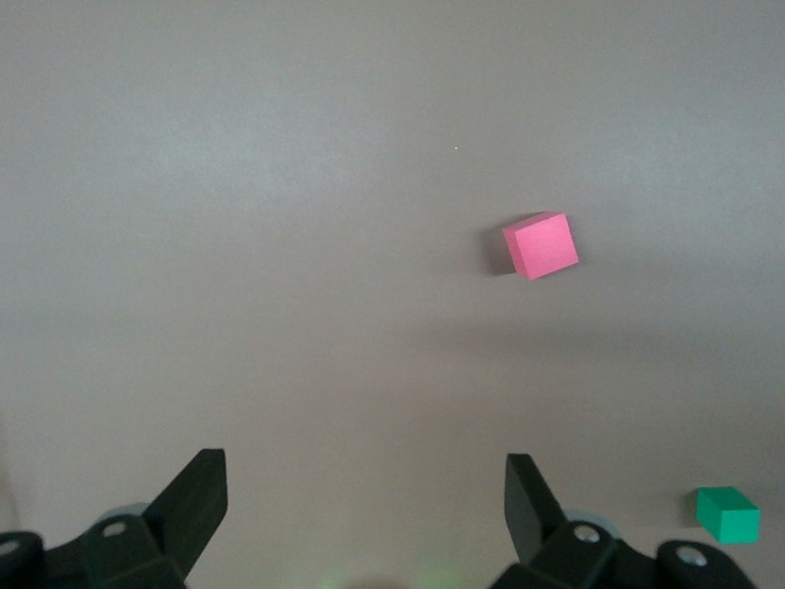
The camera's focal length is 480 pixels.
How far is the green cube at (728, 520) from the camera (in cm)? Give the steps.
Real size ≈ 7.1 cm
Opposite edges: (728, 487), (728, 542)
Size in pixels = 542 - 487 = 55 px
Depth = focal length · real size / size in pixels = 480 · 7.1 / 55 = 62.0 cm
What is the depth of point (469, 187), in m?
0.579
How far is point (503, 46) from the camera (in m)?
0.546
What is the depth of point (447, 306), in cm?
61.0
